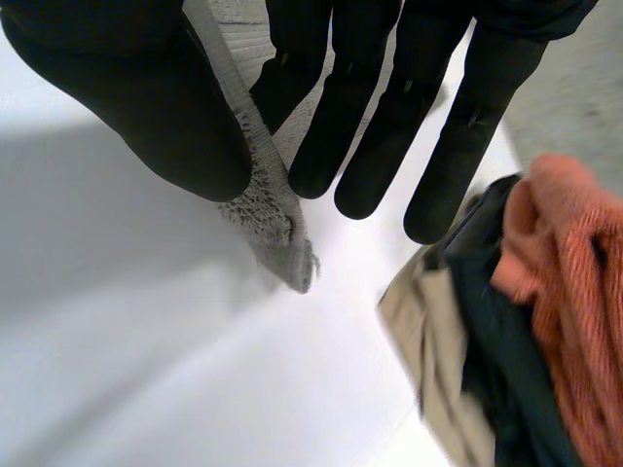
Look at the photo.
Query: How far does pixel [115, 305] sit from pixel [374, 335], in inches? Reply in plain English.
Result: The 3D distance between pixel [374, 335] and pixel [115, 305] comes to 6.6 in.
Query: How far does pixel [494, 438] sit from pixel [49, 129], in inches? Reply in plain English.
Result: The 3D distance between pixel [49, 129] and pixel [494, 438] comes to 13.5 in.
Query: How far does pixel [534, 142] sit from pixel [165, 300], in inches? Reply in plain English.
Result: The 3D distance between pixel [165, 300] and pixel [534, 142] comes to 23.4 in.
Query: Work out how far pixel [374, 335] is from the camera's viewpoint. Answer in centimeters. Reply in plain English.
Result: Pixel [374, 335] appears at a camera distance of 26.0 cm.
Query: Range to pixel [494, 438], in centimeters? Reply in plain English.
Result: Pixel [494, 438] appears at a camera distance of 28.9 cm.
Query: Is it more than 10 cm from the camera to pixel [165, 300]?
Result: yes
